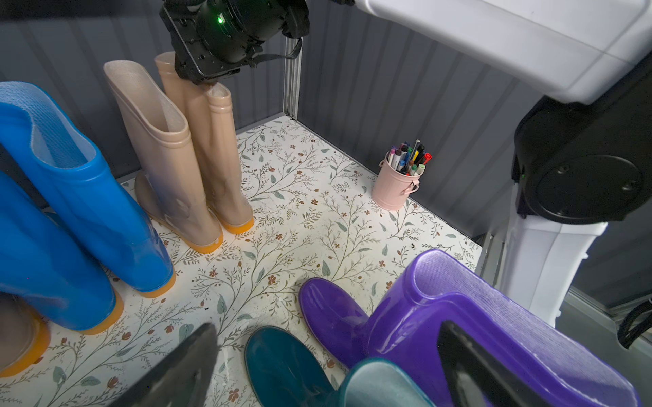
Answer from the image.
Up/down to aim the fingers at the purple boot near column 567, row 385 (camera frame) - Down.
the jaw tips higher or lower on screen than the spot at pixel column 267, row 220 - Lower.
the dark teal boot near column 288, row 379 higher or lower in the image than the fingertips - Lower.
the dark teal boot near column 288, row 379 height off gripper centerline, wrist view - Down: 0.228 m.
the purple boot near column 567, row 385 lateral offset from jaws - Right: 0.152 m.
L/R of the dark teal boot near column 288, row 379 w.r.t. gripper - Left.
